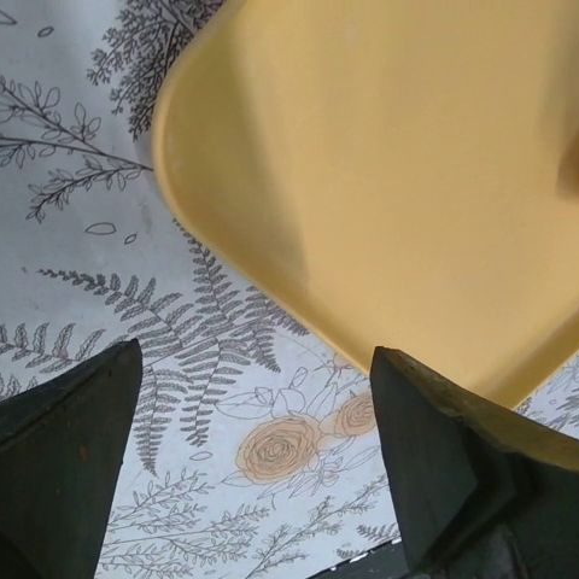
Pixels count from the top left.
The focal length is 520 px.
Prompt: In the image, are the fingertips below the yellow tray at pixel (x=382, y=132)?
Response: yes

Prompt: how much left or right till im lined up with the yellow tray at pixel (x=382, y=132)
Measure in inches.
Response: 1.7 inches to the right

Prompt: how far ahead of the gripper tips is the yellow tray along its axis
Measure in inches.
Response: 2.6 inches

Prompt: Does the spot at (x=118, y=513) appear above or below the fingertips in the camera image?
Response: below

